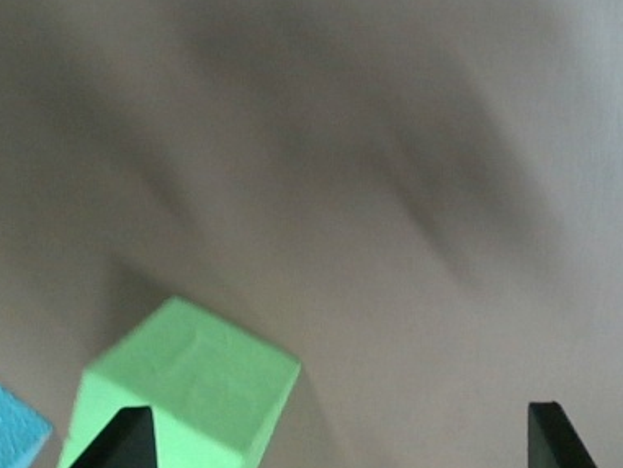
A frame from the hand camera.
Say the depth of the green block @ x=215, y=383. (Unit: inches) 8.7
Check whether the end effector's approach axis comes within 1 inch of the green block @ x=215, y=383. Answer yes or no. No.
